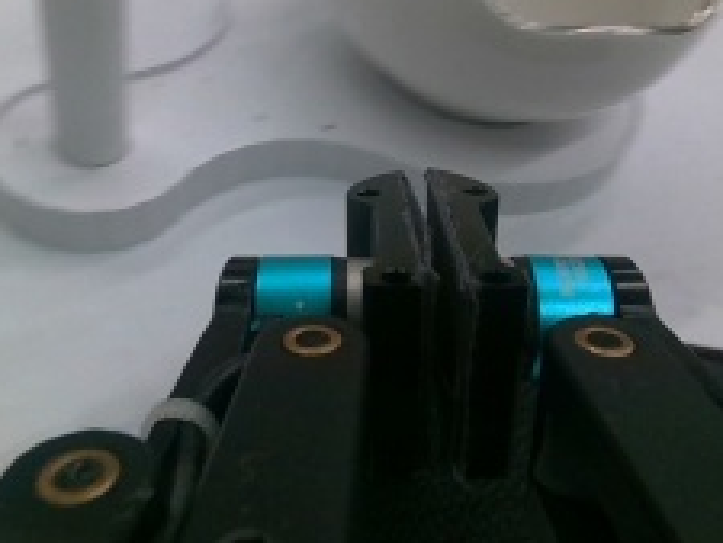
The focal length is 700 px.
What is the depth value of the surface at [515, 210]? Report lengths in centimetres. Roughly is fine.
~23 centimetres
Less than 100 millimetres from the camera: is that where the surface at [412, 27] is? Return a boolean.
false
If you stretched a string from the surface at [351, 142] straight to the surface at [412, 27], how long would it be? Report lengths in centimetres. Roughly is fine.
~4 centimetres
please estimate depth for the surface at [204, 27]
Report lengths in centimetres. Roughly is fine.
~24 centimetres
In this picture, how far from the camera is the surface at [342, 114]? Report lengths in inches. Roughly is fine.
~9 inches
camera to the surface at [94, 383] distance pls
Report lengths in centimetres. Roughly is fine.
~17 centimetres
